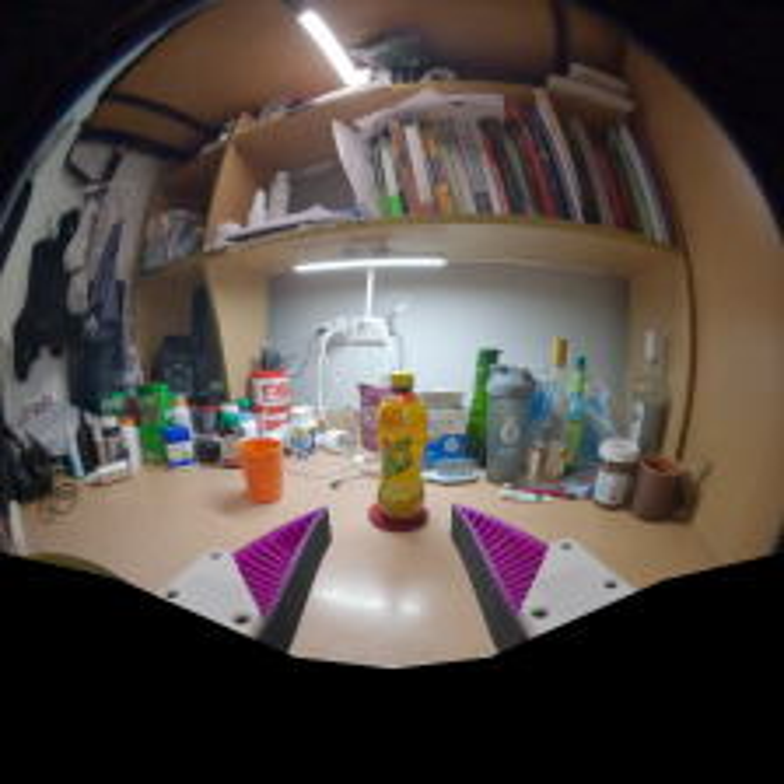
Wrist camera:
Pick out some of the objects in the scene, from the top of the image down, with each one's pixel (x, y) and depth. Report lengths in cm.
- book: [397, 138]; 43.0 cm
- book: [442, 145]; 43.7 cm
- book: [470, 155]; 42.7 cm
- book: [421, 166]; 43.5 cm
- book: [393, 180]; 47.7 cm
- book: [442, 197]; 44.9 cm
- red white canister: [271, 386]; 73.5 cm
- gray shaker bottle: [509, 390]; 51.0 cm
- clear glass bottle: [649, 411]; 42.4 cm
- yellow beverage bottle: [400, 418]; 37.8 cm
- green glass bottle: [477, 418]; 62.0 cm
- orange plastic cup: [260, 456]; 42.9 cm
- red round coaster: [376, 512]; 44.0 cm

